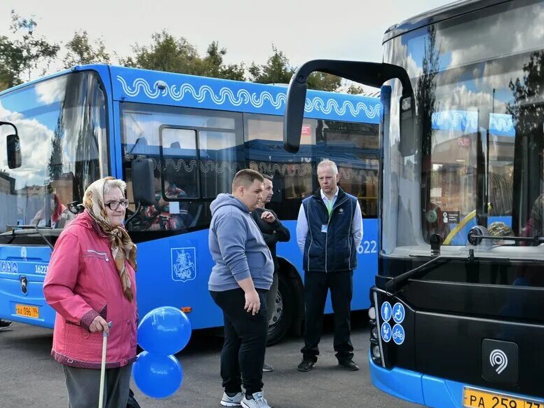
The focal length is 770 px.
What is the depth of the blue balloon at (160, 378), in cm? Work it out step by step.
Edge pixels: (132, 375), (183, 375)
True span: about 28.9 cm
Span in pixels = 183 - 132 = 51 px
Depth = focal length * true span / span in pixels = 770 * 28.9 / 51 = 436.3 cm
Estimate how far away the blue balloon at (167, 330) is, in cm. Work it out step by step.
Edge pixels: (136, 331), (191, 331)
True span: about 30.6 cm
Span in pixels = 191 - 136 = 55 px
Depth = focal length * true span / span in pixels = 770 * 30.6 / 55 = 428.4 cm
